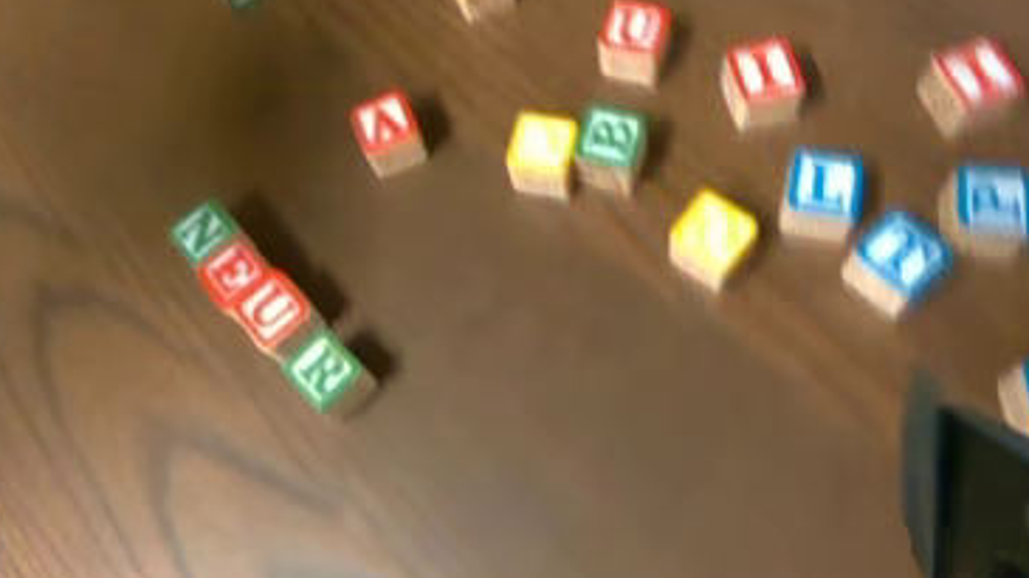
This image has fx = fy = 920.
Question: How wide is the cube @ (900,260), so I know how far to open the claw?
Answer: Approximately 1.5 in.

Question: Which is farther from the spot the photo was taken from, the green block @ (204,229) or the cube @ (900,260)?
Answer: I think the green block.

